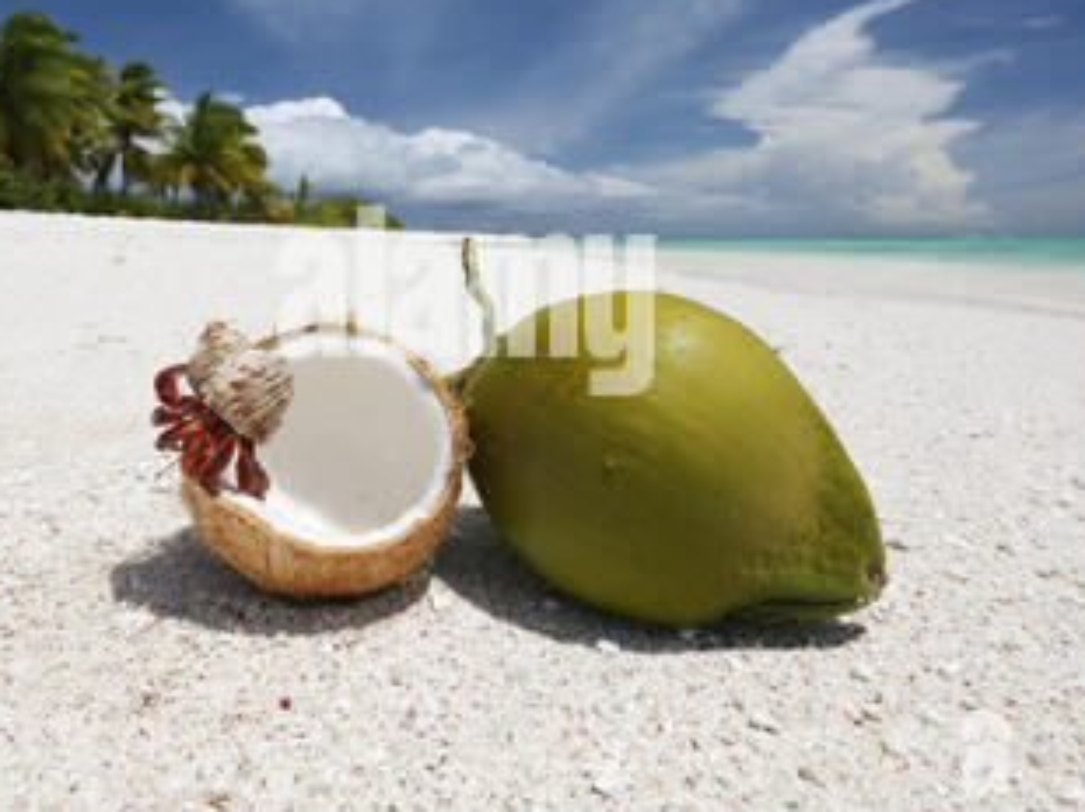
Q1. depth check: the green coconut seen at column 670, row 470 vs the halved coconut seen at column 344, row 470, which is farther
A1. The halved coconut.

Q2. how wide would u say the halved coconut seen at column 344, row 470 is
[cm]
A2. 9.9 cm.

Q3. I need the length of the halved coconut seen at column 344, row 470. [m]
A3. 0.138 m.

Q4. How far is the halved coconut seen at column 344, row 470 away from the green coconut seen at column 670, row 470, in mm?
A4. 181 mm.

